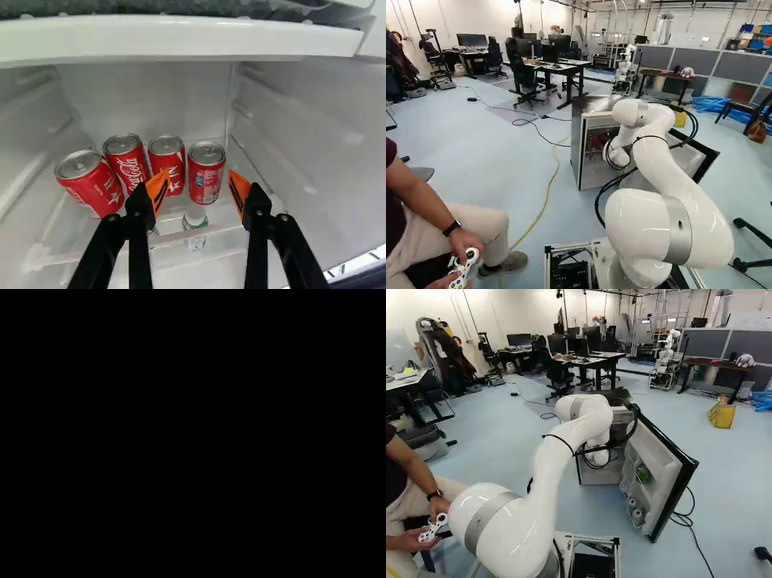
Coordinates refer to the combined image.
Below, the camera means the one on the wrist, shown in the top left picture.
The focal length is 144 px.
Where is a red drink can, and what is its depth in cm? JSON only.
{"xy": [207, 175], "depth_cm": 20.2}
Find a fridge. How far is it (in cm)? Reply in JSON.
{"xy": [145, 97], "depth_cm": 34.1}
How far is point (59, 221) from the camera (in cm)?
24.0
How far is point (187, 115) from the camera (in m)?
0.389
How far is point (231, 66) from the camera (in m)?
0.341
